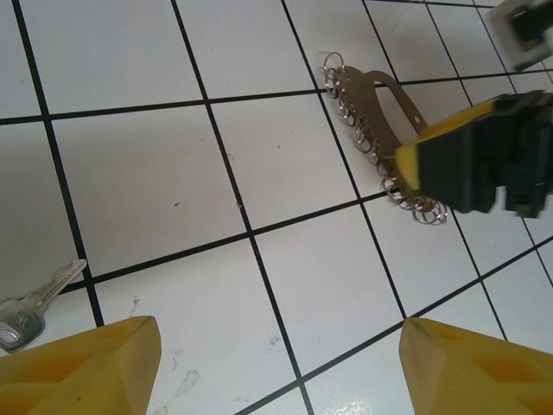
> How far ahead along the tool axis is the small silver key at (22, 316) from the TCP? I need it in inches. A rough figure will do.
roughly 2 inches
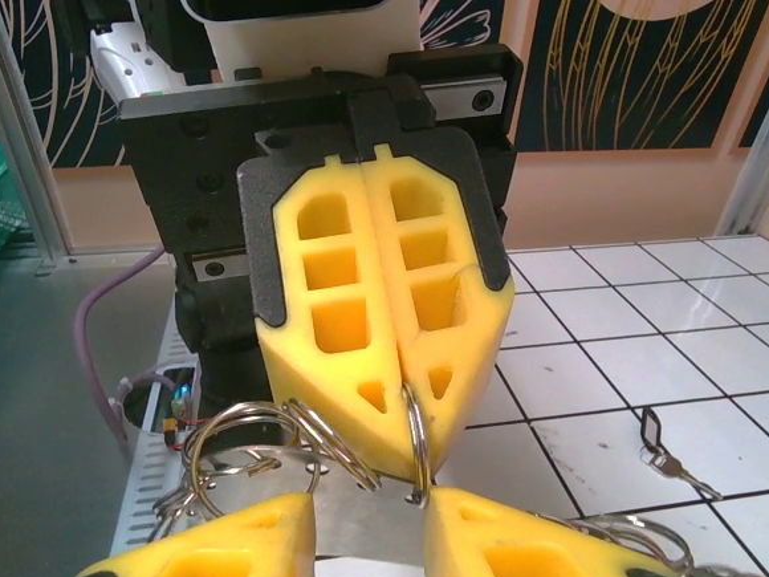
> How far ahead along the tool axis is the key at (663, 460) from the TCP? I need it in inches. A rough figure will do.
roughly 10 inches
